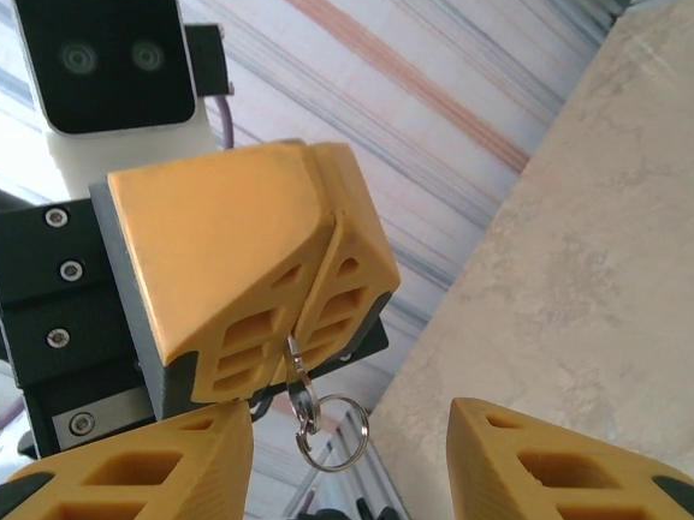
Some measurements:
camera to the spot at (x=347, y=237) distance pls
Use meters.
Around 0.070 meters

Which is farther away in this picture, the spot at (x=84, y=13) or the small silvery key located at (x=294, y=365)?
The spot at (x=84, y=13)

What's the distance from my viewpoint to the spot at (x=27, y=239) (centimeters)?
Around 11.7 centimeters

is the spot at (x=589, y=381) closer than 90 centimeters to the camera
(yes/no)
Yes

